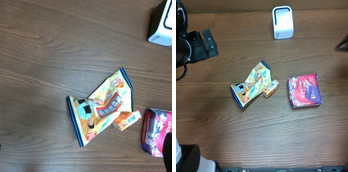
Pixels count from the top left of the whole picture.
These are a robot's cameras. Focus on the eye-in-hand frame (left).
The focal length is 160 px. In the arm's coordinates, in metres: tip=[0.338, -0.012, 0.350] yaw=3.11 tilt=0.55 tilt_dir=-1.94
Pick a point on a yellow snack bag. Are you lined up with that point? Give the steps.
Yellow snack bag: at (102, 105)
Where the gripper would land: (54, 104)
Gap right in the image ~ 0.133 m
Gap up in the image ~ 0.001 m
Image right, in the arm's axes = (cos(yaw), sin(yaw)) = (cos(3.11), sin(3.11)) = (-1.000, 0.032)
Image up, in the arm's axes = (-sin(yaw), cos(yaw)) = (-0.032, -1.000)
Move = gap right * image right + gap up * image up = 0.133 * (-1.000, 0.032) + 0.001 * (-0.032, -1.000) = (-0.133, 0.003) m
Goal = tip + move = (0.338, -0.012) + (-0.133, 0.003) = (0.205, -0.009) m
Distance to move = sqrt((-0.133)**2 + 0.003**2) = 0.133 m
Lined up (within 0.02 m)? 0.133 >= 0.02, so no
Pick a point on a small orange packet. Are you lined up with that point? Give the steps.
Small orange packet: at (126, 119)
Where the gripper would land: (54, 104)
Gap right in the image ~ 0.195 m
Gap up in the image ~ -0.036 m
Image right, in the arm's axes = (cos(yaw), sin(yaw)) = (cos(3.11), sin(3.11)) = (-1.000, 0.032)
Image up, in the arm's axes = (-sin(yaw), cos(yaw)) = (-0.032, -1.000)
Move = gap right * image right + gap up * image up = 0.195 * (-1.000, 0.032) + (-0.036) * (-0.032, -1.000) = (-0.194, 0.042) m
Goal = tip + move = (0.338, -0.012) + (-0.194, 0.042) = (0.144, 0.030) m
Distance to move = sqrt((-0.194)**2 + 0.042**2) = 0.198 m
Lined up (within 0.02 m)? 0.198 >= 0.02, so no
